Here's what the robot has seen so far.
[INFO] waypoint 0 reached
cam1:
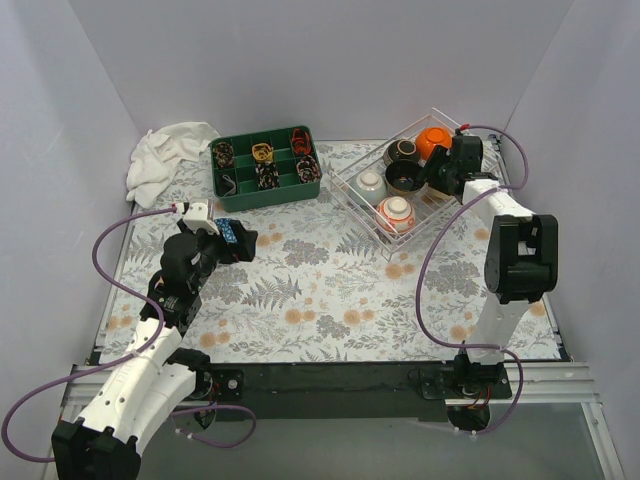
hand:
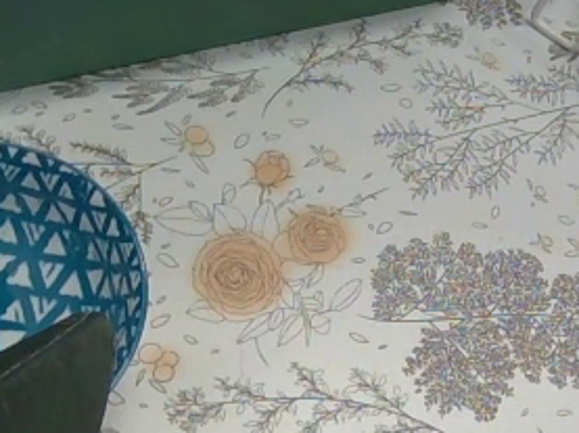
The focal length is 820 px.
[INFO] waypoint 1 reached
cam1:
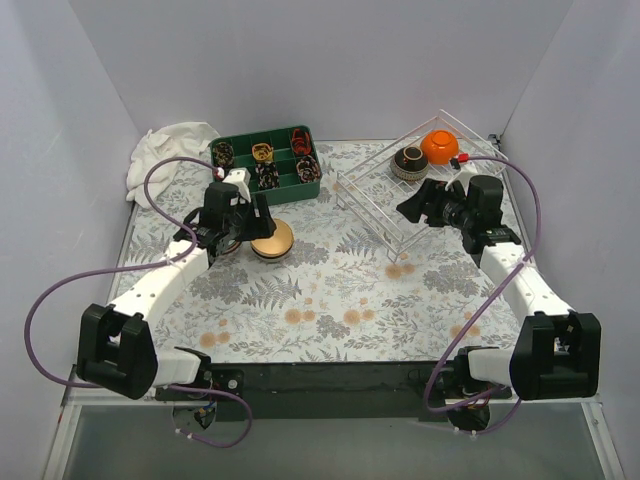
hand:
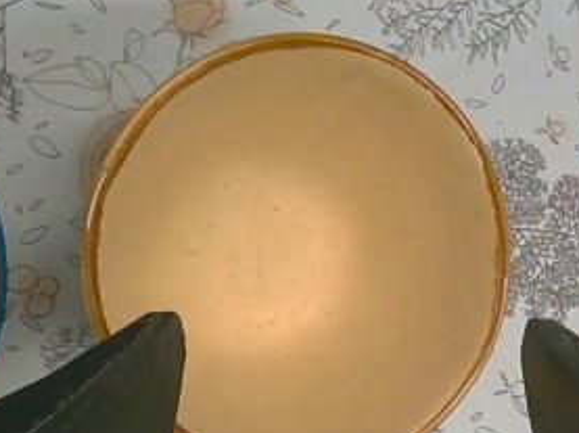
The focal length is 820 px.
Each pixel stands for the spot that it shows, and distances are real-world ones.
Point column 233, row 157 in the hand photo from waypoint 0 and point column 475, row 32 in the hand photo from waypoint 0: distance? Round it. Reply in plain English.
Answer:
Estimated: 16 cm.
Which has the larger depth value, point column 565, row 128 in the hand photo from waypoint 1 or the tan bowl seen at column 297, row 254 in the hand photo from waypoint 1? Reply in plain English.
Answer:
Point column 565, row 128 in the hand photo from waypoint 1 lies farther out.
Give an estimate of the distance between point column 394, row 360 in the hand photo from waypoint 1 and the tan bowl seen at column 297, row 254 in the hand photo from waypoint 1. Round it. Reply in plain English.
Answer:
Looks like 4 cm.
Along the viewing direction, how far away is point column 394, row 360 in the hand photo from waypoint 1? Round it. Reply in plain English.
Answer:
It's 21 cm away.
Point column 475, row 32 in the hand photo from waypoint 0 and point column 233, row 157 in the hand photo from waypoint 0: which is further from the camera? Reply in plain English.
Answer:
It's point column 475, row 32 in the hand photo from waypoint 0.
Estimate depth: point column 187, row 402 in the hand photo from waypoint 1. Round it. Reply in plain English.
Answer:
I'd say 19 cm.
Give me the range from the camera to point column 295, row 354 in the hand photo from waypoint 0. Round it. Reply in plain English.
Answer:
Around 35 cm.
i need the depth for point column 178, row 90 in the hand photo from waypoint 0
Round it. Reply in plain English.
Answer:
Point column 178, row 90 in the hand photo from waypoint 0 sits about 40 cm away.
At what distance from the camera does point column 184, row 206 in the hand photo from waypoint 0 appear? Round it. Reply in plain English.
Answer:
About 37 cm from the camera.
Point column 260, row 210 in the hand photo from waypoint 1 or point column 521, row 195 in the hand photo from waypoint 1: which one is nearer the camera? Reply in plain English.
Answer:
Pretty sure it's point column 260, row 210 in the hand photo from waypoint 1.
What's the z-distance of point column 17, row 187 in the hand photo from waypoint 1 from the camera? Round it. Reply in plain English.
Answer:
Depth: 26 cm.
